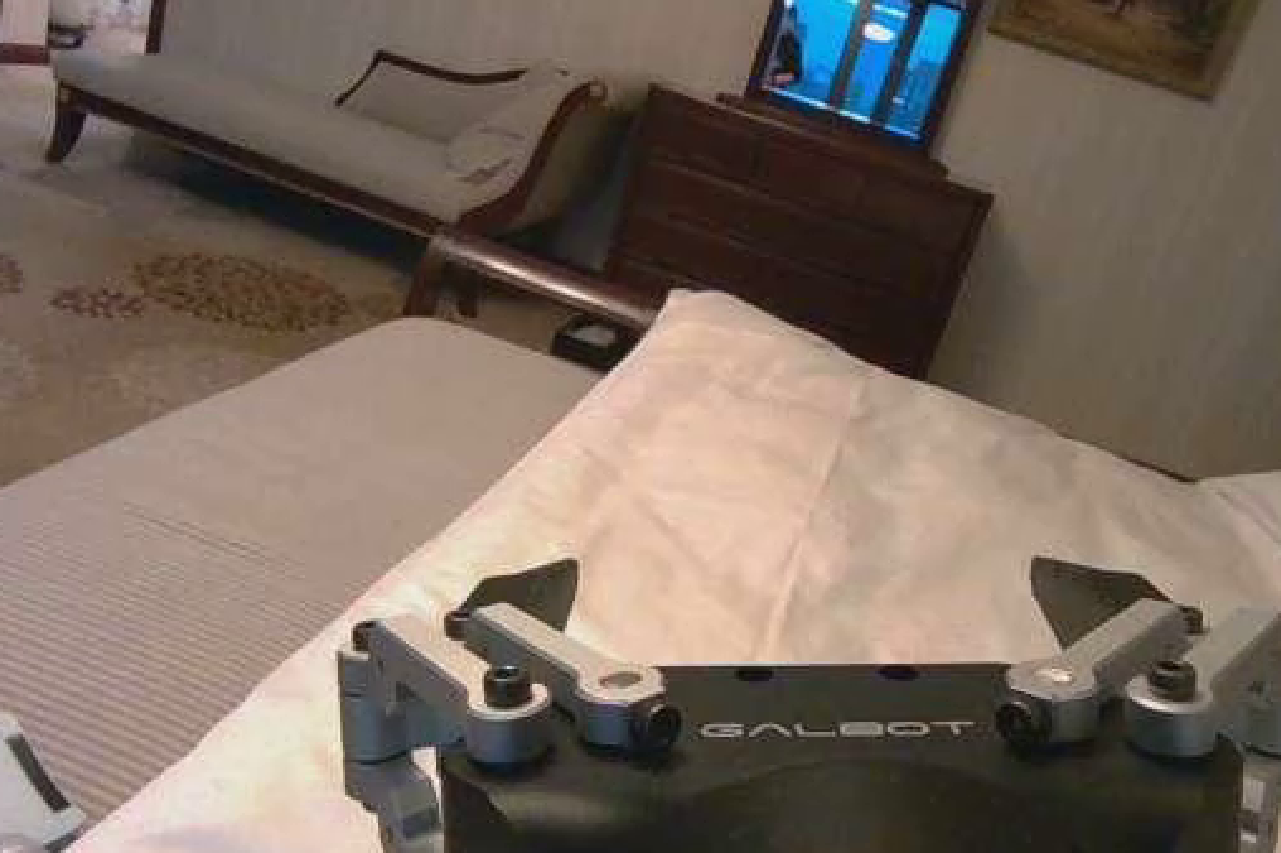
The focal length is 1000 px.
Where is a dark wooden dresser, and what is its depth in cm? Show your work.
Location: (835, 230)
Edges: (634, 177), (958, 280)
Size in the image = √((958 - 634)² + (280 - 177)²) = 340 px
Physical size ≈ 110.5 cm
Depth = focal length · physical size / size in the image = 1000 · 110.5 / 340 = 325.0 cm
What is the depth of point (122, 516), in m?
1.01
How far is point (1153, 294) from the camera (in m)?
3.59
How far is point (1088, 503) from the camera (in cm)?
144.0
